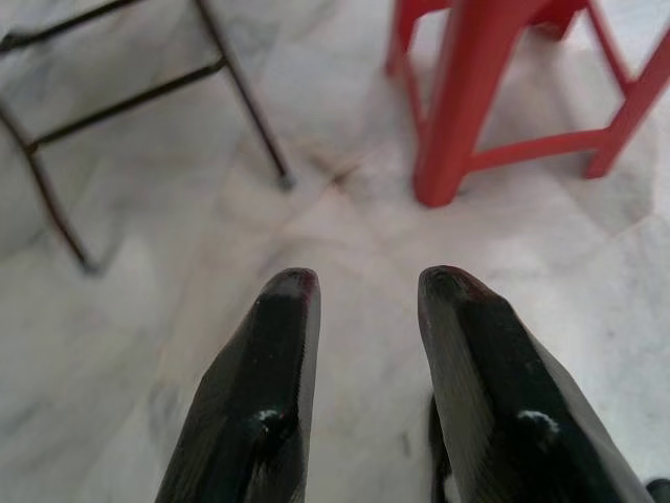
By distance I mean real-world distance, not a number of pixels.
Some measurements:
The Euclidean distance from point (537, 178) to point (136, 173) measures 78cm.
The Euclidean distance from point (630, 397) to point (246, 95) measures 77cm.
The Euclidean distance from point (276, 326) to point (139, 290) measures 82cm.
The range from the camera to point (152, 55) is 94cm.
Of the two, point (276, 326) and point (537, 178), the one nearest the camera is point (276, 326).
